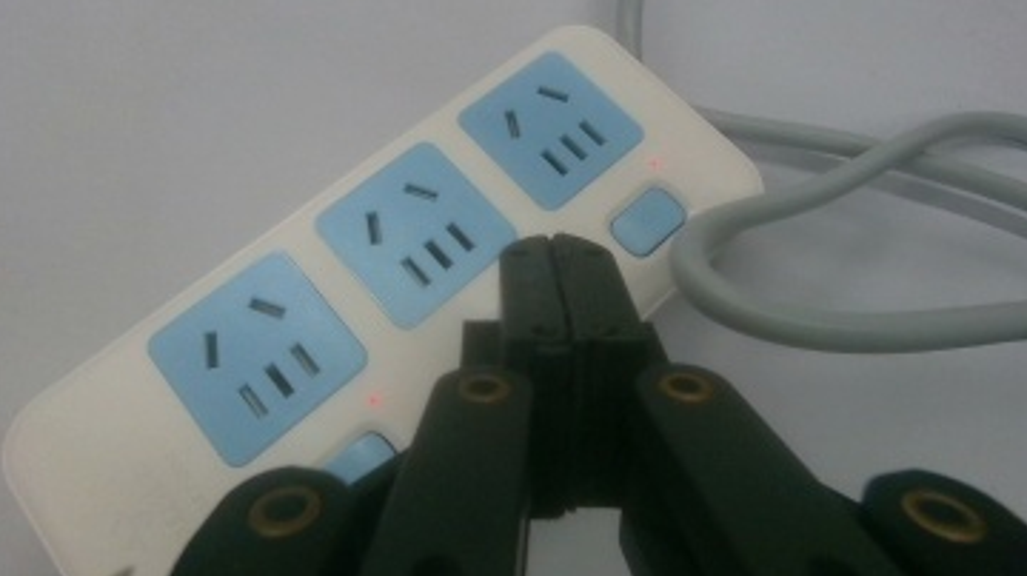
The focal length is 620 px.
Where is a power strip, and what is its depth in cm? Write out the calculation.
Location: (275, 372)
Opposite edges: (50, 550), (692, 109)
Apparent span = sqrt((692 - 50)^2 + (550 - 109)^2) = 779 px
True span: about 16.2 cm
Distance from the camera = focal length * true span / apparent span = 620 * 16.2 / 779 = 12.9 cm
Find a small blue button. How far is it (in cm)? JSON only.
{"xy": [649, 220], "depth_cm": 14.2}
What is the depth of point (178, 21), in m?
0.191
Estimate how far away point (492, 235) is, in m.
0.138
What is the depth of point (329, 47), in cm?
19.1
